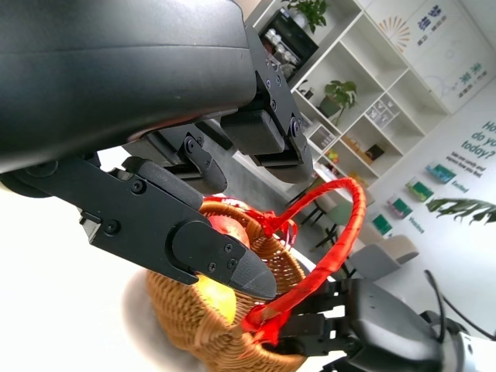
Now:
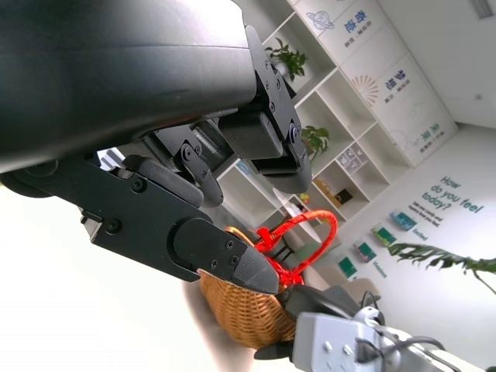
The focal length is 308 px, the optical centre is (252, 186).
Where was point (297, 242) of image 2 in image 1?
[328, 203]
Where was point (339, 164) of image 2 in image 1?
[369, 119]
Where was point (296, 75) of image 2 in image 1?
[317, 26]
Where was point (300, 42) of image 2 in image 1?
out of view
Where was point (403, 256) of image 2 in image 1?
[443, 212]
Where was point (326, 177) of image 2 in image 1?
[355, 133]
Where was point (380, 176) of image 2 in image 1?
[413, 127]
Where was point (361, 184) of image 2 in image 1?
[393, 137]
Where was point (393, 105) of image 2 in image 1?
[427, 46]
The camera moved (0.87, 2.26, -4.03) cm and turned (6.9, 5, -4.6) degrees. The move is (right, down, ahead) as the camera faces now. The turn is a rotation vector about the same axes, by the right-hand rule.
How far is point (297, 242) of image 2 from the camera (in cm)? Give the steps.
Same point in image 1: (328, 203)
Lens distortion: small
Corrected for the turn = (328, 203) rotated by (-6.9, -5, 4.6) degrees = (298, 245)
Parallax in y = 245 − 242 = 3 px, too small to triangulate
Depth ≈ 340.2 cm
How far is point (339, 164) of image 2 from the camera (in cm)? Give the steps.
Same point in image 1: (369, 119)
Lens distortion: small
Corrected for the turn = (369, 119) rotated by (-6.9, -5, 4.6) degrees = (341, 166)
Parallax in x = 341 − 339 = 2 px, too small to triangulate
Depth ≈ 380.5 cm
